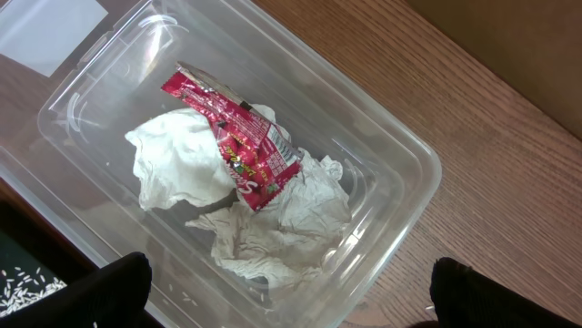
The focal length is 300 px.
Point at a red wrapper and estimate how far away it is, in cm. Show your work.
Pixel: (259, 155)
Endpoints: (189, 66), (281, 189)
Apparent size = √((281 - 189)² + (189 - 66)²) = 154 px
Real size ≈ 12.6 cm
Distance from the camera = focal length × real size / apparent size = 300 × 12.6 / 154 = 24.5 cm
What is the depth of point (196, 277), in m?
0.28
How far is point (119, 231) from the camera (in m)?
0.28
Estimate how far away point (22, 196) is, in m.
0.27
